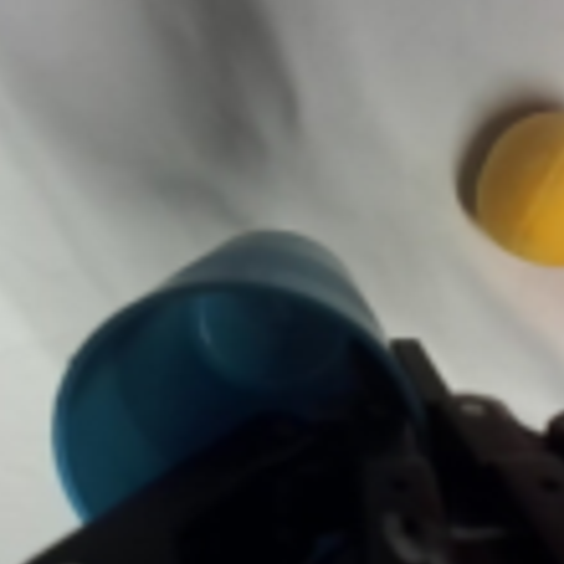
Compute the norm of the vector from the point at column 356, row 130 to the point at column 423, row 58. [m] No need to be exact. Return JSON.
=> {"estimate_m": 0.04}
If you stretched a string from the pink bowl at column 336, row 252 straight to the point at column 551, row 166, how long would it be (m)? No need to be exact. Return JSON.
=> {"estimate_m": null}
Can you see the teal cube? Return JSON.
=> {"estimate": false}
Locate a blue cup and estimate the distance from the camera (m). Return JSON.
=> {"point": [212, 381], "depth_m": 0.19}
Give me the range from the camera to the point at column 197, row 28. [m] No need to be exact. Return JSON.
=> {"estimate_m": 0.27}
